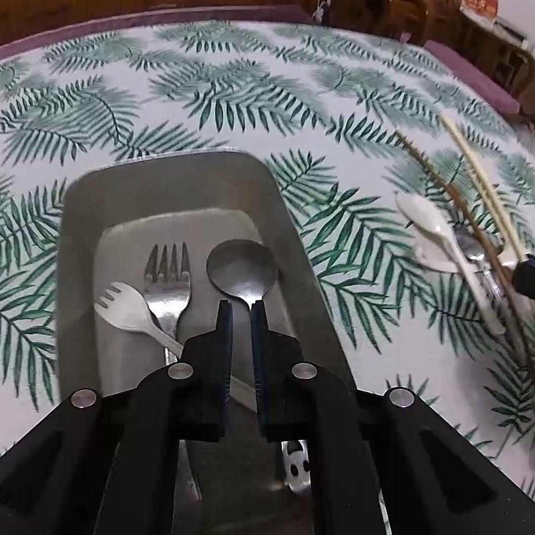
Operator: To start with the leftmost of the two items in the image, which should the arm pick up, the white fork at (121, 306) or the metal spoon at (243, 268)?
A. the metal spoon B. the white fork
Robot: B
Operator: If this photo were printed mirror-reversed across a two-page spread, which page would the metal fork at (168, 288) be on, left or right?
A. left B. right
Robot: B
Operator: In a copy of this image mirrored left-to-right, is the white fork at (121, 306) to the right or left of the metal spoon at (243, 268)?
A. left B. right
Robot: B
